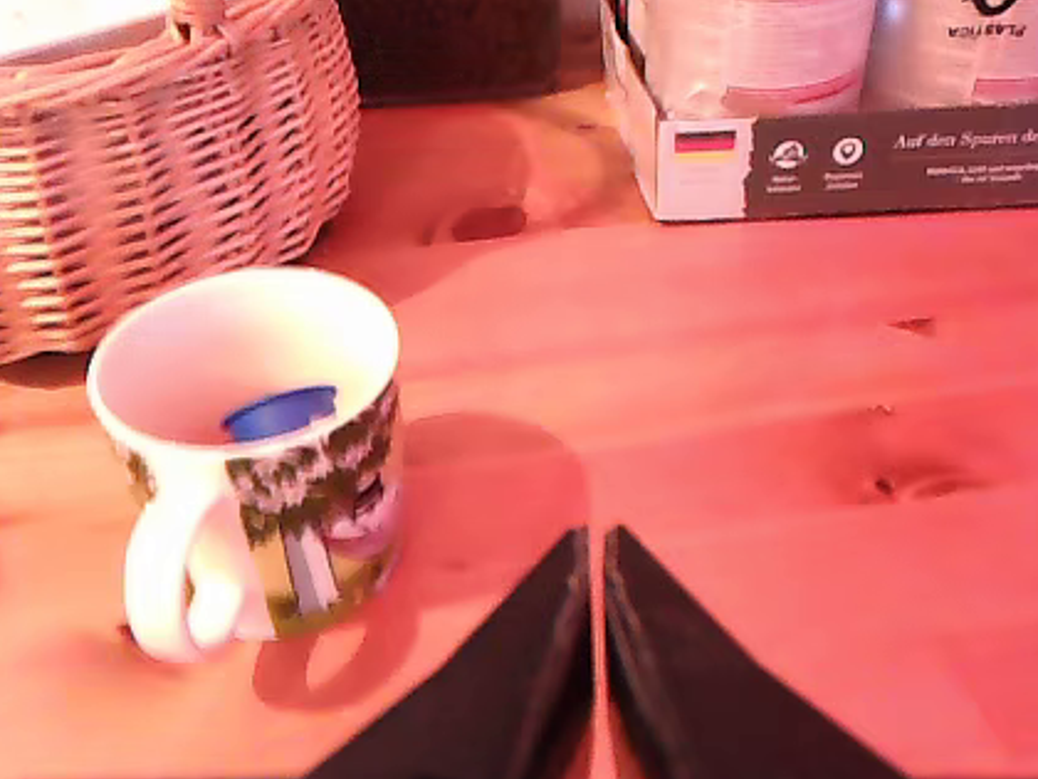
Which way does the coffee cup need to move, left or right, to be horizontally centred in the photo?
right
Check this for me: is the coffee cup wider than 3.5 inches?
no
The camera is staying still. Which way should the glossy blue coffee capsule move so it's centred from side to side in the photo?
right
